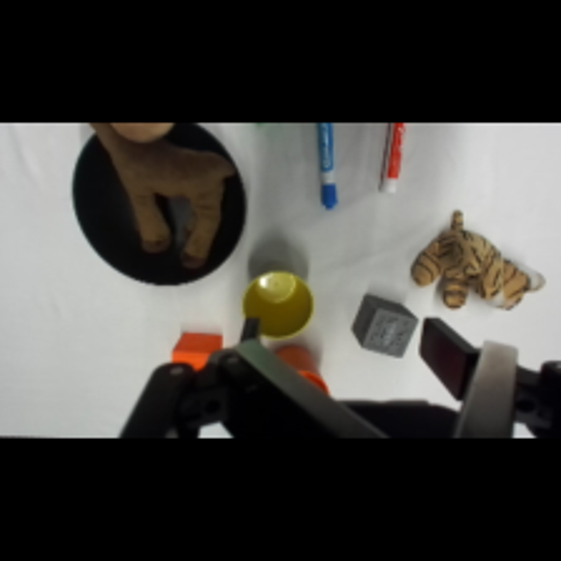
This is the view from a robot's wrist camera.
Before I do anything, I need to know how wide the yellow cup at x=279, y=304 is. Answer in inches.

It's about 3.4 inches across.

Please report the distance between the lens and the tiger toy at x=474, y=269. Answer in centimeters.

Close to 37.1 centimeters.

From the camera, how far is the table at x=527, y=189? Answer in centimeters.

About 38.5 centimeters from the camera.

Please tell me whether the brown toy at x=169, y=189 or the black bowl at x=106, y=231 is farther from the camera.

The black bowl is further away.

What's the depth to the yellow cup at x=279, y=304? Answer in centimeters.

It's about 40.9 centimeters away.

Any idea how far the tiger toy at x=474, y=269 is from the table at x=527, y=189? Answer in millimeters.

About 128 millimeters, straight-line.

